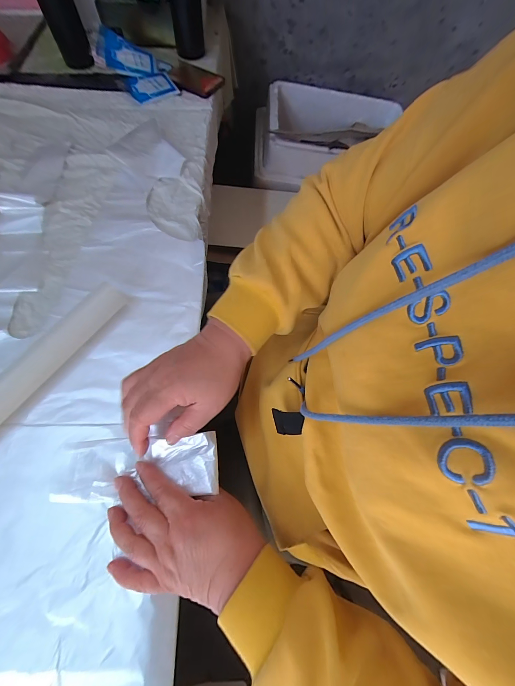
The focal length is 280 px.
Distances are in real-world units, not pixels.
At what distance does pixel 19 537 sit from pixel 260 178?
0.874 meters

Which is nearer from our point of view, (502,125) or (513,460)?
(513,460)

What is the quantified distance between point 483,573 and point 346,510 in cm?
9.7

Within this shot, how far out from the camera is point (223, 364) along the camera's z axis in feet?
0.893

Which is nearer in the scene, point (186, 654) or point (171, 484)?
point (171, 484)

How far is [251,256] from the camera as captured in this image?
29.7 centimetres

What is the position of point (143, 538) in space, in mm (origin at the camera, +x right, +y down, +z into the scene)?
(-110, 189, 271)

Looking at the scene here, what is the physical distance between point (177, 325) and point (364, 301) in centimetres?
25.2

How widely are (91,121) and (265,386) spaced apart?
583 mm

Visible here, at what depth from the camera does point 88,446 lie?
0.318 meters

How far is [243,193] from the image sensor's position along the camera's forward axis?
0.811m

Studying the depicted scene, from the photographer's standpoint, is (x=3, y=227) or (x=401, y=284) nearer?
(x=401, y=284)

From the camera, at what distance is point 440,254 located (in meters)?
0.169

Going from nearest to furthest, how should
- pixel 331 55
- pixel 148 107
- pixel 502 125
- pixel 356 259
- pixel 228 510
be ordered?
pixel 502 125 < pixel 356 259 < pixel 228 510 < pixel 148 107 < pixel 331 55

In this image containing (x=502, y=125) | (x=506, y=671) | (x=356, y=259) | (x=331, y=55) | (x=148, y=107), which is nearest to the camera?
(x=506, y=671)

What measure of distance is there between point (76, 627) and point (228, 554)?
0.157 m

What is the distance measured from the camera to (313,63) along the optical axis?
2.464 ft

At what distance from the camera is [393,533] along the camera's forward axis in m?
0.175

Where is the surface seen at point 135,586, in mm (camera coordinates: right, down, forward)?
(-113, 226, 262)

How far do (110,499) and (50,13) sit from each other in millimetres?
882

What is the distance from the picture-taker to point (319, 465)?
0.240 m

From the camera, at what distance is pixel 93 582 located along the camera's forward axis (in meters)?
0.275

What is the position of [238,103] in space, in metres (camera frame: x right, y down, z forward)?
(-0.056, -0.702, 0.826)
